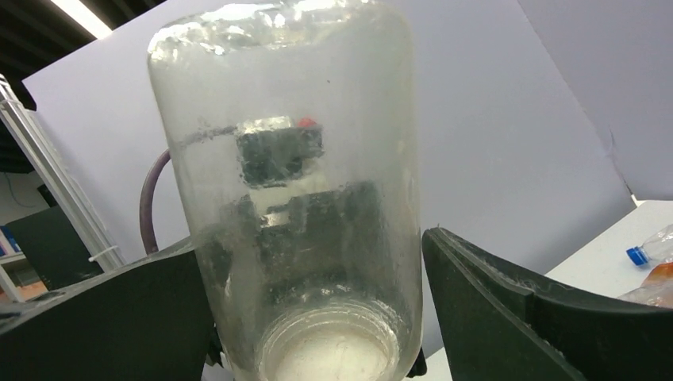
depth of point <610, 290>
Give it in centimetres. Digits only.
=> 59.6
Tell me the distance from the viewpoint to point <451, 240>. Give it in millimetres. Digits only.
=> 122
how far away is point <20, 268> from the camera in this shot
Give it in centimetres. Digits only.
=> 233.7
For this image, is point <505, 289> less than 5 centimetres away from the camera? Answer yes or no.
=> No
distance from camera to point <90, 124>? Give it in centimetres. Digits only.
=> 67.3
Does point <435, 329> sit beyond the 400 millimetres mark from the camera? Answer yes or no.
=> Yes
